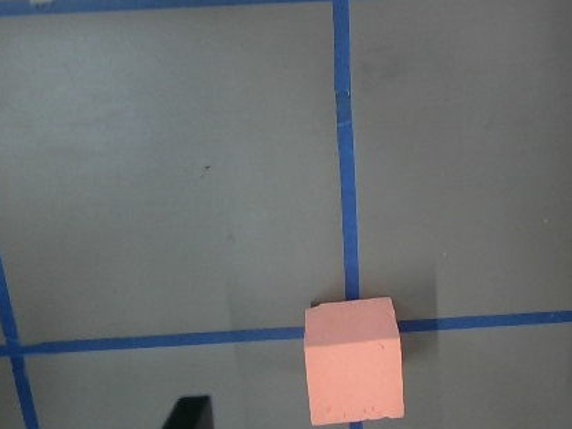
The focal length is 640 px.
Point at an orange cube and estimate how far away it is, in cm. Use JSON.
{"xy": [351, 337], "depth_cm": 40.7}
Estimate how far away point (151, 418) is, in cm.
48.1
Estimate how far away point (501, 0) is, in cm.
40.2
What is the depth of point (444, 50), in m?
0.410
